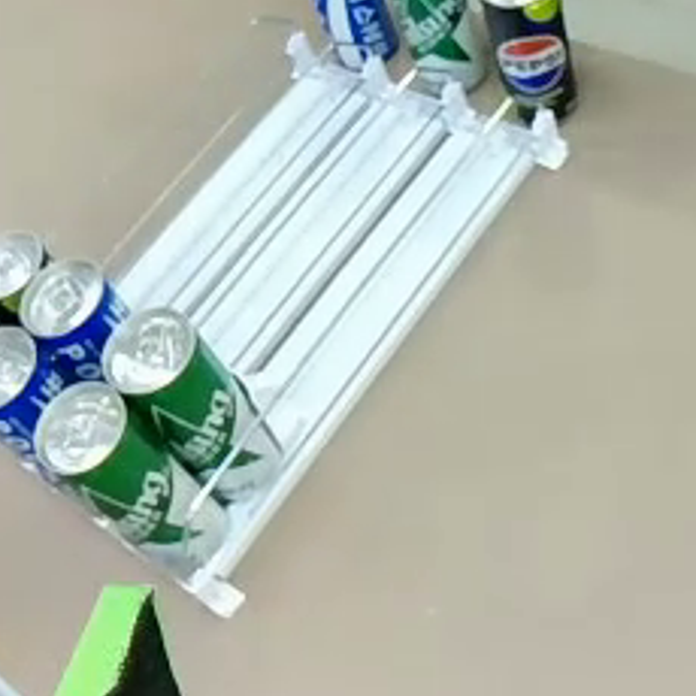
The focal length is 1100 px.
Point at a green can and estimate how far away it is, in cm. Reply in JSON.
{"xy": [158, 364], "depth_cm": 53.1}
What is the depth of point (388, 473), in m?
0.63
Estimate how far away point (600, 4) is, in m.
2.15
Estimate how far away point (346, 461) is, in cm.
64.2
